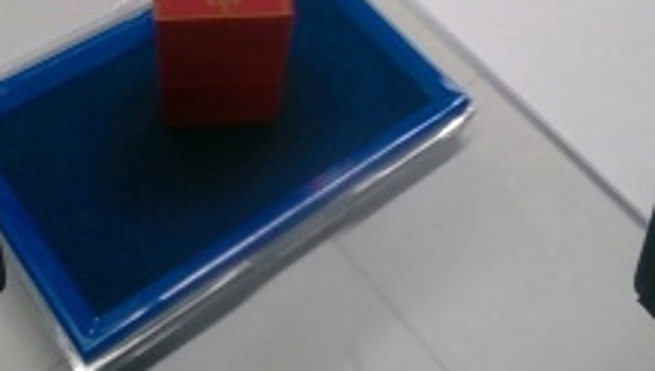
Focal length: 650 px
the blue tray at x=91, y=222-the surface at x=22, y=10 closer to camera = blue tray at x=91, y=222
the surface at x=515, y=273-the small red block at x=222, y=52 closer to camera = small red block at x=222, y=52
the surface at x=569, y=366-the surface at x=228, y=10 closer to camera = surface at x=228, y=10
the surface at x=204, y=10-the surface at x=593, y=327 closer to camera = surface at x=204, y=10
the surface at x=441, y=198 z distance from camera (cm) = 20.2
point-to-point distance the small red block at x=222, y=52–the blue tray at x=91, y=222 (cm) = 5.5
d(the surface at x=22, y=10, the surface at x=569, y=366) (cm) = 20.2
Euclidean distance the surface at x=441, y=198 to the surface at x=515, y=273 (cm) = 3.1
